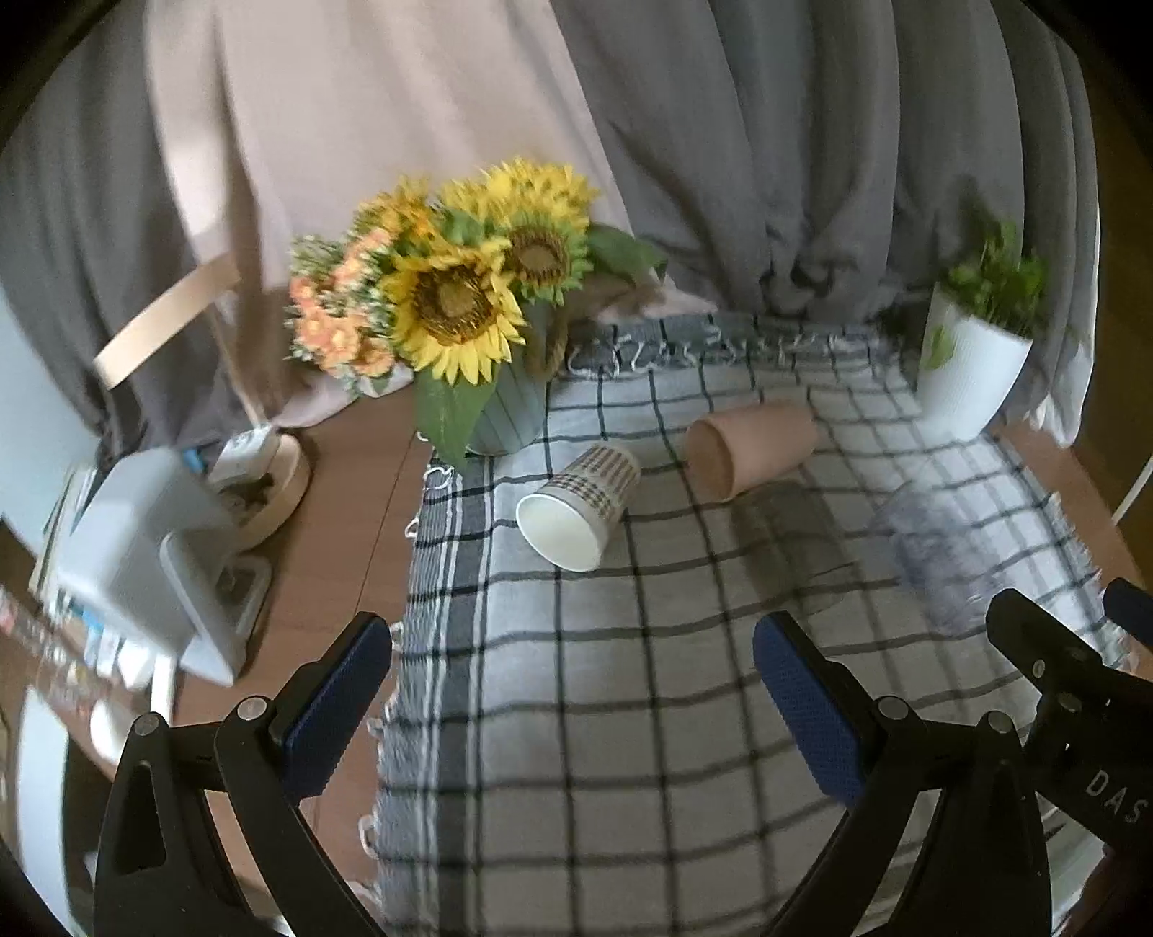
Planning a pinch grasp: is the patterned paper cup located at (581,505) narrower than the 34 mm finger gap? no
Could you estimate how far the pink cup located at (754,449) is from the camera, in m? ~0.325 m
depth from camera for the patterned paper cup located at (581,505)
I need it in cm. ~30.6 cm
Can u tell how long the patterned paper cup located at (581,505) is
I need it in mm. ~102 mm
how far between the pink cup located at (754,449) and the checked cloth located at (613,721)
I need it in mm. ~225 mm
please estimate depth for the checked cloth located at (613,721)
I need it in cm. ~25.9 cm
